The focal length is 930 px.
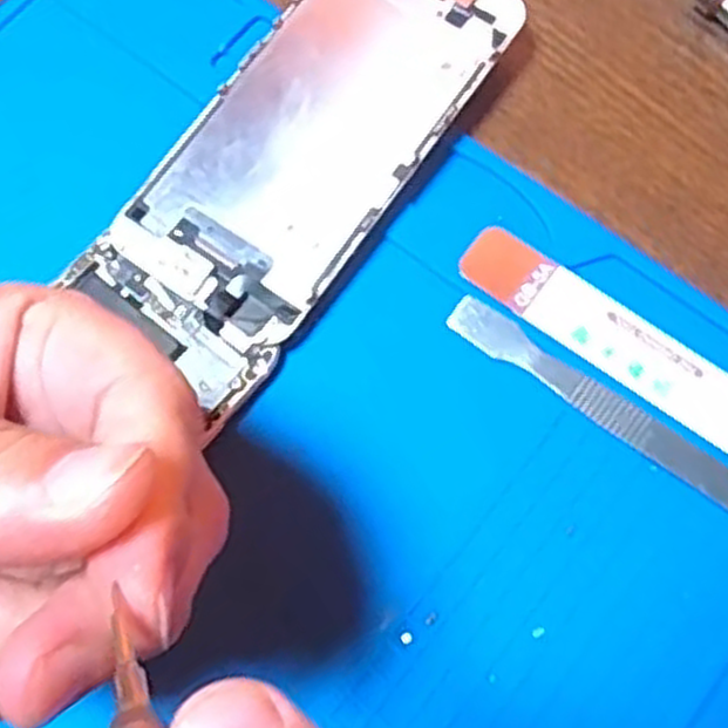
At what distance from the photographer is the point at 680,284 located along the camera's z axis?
0.27 m

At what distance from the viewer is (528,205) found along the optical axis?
278mm

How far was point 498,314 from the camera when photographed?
266 mm

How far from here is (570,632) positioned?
0.24 metres

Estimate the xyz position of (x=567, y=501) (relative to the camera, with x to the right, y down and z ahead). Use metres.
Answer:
(0.055, 0.037, 0.251)

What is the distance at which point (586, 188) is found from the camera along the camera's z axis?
28.2 centimetres

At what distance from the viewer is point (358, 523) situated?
0.827ft

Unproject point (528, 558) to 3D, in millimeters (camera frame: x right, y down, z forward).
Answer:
(43, 51, 248)

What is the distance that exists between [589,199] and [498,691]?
144mm

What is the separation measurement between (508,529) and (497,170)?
0.11 metres

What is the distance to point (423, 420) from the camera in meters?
0.26

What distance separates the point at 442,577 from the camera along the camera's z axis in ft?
0.81

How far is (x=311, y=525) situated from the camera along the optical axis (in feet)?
0.82

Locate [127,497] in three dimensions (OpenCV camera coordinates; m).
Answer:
(-0.034, 0.019, 0.135)

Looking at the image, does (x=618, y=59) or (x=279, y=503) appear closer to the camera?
(x=279, y=503)

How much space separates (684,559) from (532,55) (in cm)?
16.1

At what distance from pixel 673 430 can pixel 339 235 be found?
10.7 centimetres

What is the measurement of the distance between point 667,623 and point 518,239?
0.369 ft

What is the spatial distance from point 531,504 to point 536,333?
48mm

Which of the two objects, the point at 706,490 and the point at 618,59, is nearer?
the point at 706,490
